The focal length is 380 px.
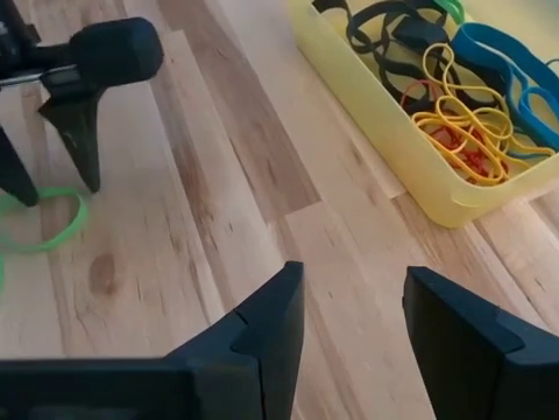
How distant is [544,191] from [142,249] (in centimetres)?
28.7

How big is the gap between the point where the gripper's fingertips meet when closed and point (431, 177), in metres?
0.136

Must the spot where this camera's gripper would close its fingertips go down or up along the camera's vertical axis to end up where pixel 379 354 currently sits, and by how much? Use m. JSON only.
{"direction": "down", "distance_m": 0.065}

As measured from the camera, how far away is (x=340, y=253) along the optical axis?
24.8 centimetres

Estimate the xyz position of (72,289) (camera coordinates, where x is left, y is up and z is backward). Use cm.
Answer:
(12.9, -5.1, -25.4)

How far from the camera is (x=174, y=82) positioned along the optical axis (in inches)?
13.33

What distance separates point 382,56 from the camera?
303 millimetres

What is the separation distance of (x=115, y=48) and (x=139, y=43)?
0.012m

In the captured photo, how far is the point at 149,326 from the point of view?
0.238m

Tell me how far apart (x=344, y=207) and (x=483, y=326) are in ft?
0.664

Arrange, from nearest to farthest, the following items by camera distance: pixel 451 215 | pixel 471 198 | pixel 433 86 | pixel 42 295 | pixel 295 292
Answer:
pixel 295 292, pixel 471 198, pixel 451 215, pixel 42 295, pixel 433 86

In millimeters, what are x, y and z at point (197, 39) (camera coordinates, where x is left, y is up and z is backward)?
(75, 160, -365)

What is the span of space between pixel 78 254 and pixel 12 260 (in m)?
0.042

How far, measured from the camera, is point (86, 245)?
26.9cm

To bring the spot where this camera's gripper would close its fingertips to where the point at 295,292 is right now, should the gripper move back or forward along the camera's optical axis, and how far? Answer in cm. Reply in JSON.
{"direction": "back", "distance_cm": 2.2}

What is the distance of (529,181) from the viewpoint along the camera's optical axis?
0.218 meters

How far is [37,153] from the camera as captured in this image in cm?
31.2

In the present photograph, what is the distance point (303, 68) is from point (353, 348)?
23.8 centimetres

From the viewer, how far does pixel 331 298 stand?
0.234 m

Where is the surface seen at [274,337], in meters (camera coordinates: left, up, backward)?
(0.001, -0.022, -0.067)

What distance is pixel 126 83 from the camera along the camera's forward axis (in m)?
0.228

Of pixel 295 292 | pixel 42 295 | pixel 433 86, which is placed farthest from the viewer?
pixel 433 86

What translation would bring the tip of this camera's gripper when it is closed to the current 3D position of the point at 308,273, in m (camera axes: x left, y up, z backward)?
(0.004, -0.021, -0.137)

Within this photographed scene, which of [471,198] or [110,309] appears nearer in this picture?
[471,198]

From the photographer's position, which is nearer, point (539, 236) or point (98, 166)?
point (539, 236)

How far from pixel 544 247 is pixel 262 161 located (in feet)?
0.681

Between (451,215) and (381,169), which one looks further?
(381,169)
